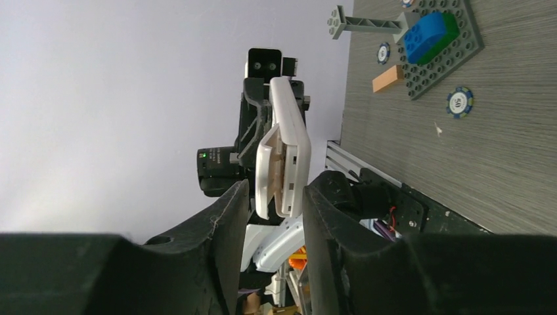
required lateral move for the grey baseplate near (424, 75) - Right.
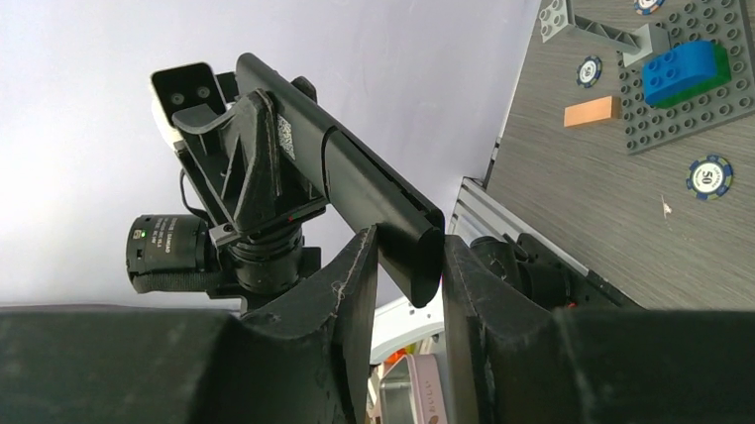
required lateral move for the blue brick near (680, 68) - Right.
